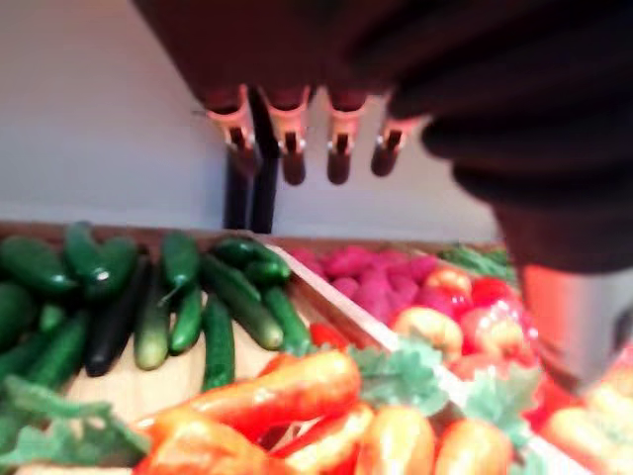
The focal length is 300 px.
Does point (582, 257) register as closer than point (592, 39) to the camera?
No

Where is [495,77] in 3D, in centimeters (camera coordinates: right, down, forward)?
(2.7, -2.6, 4.8)

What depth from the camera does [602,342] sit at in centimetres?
9.7

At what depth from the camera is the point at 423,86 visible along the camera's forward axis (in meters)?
0.056

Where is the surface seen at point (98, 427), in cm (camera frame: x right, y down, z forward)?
(-5.6, 4.5, 7.3)

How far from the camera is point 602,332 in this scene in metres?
0.094

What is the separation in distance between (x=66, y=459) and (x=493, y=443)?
0.383ft

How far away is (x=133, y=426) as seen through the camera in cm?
7.4

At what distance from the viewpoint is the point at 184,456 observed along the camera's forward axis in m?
0.067

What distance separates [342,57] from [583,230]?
0.063 metres

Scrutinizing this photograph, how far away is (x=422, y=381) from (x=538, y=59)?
129 millimetres

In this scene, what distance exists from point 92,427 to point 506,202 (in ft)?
0.370

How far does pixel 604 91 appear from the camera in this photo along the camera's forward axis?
0.044 metres

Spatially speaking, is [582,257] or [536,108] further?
[582,257]

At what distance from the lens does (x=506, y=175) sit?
6.6 centimetres

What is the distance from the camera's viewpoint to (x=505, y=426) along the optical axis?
0.406ft

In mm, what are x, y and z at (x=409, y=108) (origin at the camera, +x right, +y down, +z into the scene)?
(18, -29, 63)

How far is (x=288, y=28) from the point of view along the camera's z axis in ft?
0.183

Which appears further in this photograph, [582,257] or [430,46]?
[582,257]

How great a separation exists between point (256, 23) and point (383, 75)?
26 millimetres
